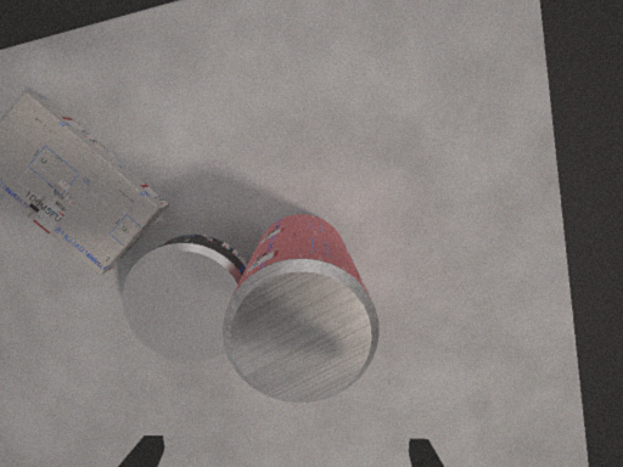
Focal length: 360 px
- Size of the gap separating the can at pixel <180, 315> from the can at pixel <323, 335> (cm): 0.5
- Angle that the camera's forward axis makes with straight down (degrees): 12
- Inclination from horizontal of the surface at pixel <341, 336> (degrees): 0
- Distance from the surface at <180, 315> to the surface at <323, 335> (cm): 12.8
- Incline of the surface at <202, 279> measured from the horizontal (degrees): 0
